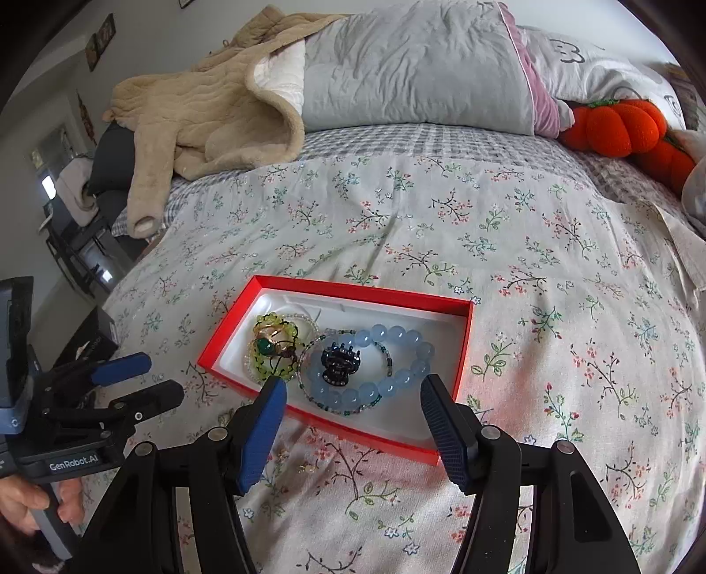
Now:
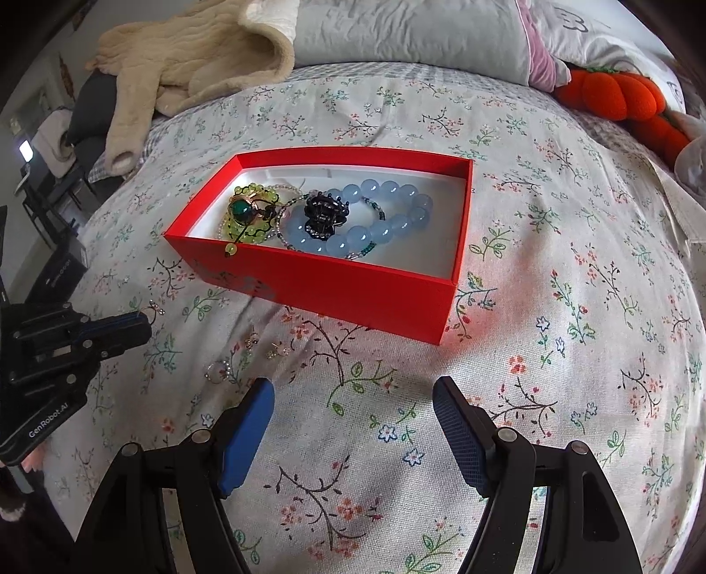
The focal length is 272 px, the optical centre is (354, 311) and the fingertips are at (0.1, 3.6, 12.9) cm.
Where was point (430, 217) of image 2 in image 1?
[430, 367]
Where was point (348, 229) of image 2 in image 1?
[359, 385]
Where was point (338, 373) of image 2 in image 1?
[353, 490]
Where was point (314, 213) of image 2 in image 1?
[330, 365]
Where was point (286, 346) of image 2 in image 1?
[312, 466]
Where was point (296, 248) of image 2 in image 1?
[316, 401]
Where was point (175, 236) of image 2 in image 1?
[207, 366]
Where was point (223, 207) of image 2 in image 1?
[248, 333]
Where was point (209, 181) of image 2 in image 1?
[233, 303]
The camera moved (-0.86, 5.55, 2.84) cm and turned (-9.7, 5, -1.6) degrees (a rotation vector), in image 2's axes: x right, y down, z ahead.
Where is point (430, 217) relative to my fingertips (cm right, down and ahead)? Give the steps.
Same point in image 1: (430, 367)
Lens distortion: too large to triangulate
Estimated depth ≈ 12.9 cm
Right of the camera ≈ 3.9 cm
Down from the camera ≈ -4.8 cm
Offset = (right, down, depth) - fingertips = (3.9, -4.8, 12.9) - (0.1, 3.6, 12.9) = (3.8, -8.4, 0.0) cm
Between the fingers? no
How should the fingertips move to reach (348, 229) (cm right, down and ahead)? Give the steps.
Same point in image 1: (359, 385)
Lens distortion: small
Corrected for the turn = (359, 385) rotated by (9.7, -5, 1.6) degrees = (334, 337)
Parallax in y = 337 - 229 = 108 px
Pixels from centre = 337 - 311 = 26 px
Depth = (focal length · move down - pixels from centre · move ahead) / parallax = (272 · 5.55 - 26 · 2.84) / 108 = (1509.6 - 73.84) / 108 = 1435.76 / 108 = 13.3 cm
Right of the camera = (x - centre x) · depth / focal length = (348 - 354) · 13.3 / 272 = -0.3 cm
Down from the camera = (y - centre y) · depth / focal length = (229 - 311) · 13.3 / 272 = -4.0 cm
Offset = (right, down, depth) - fingertips = (-0.3, -4.0, 13.3) - (0.1, 3.6, 12.9) = (-0.4, -7.6, 0.4) cm
Between the fingers? no
